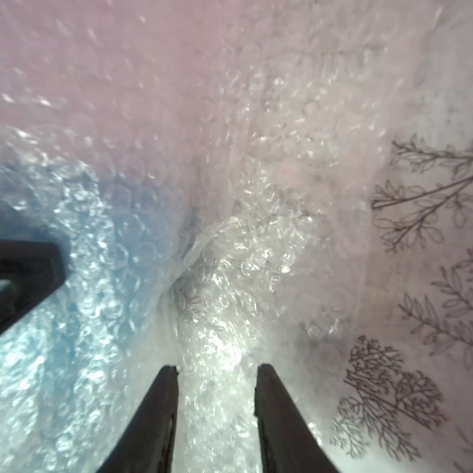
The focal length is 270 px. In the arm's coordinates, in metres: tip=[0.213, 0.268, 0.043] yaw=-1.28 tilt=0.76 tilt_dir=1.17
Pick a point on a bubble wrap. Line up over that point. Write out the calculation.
Bubble wrap: pixel (257, 138)
Where the gripper would land: (260, 349)
Gap right in the image ≈ 0.000 m
Gap up in the image ≈ 0.090 m
Image right, in the arm's axes = (cos(yaw), sin(yaw)) = (cos(-1.28), sin(-1.28)) = (0.287, -0.958)
Image up, in the arm's axes = (-sin(yaw), cos(yaw)) = (0.958, 0.287)
Move = gap right × image right + gap up × image up = 0.000 × (0.287, -0.958) + 0.090 × (0.958, 0.287) = (0.086, 0.026) m
Target = tip + move = (0.213, 0.268) + (0.086, 0.026) = (0.299, 0.294) m
Distance to move = √(0.086² + 0.026²) = 0.090 m
Lined up before the move (within 0.02 m)? 0.090 ≥ 0.02, so no
